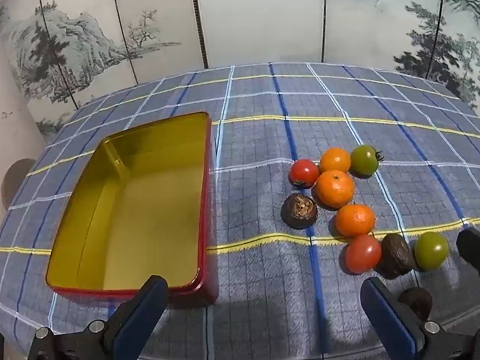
Grasp planning: width of the big dark fruit at pixel (298, 209)?

3.5 centimeters

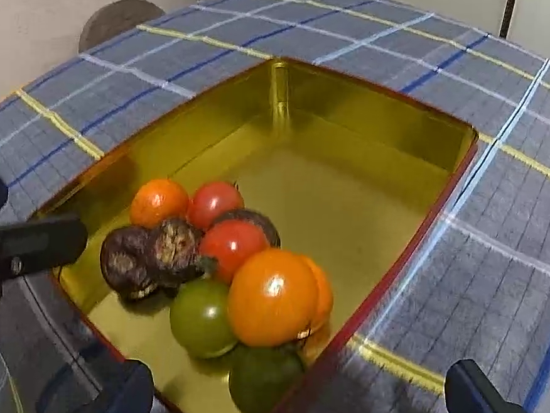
Grasp planning: width of the orange fruit at pixel (275, 290)?

3.5 centimeters

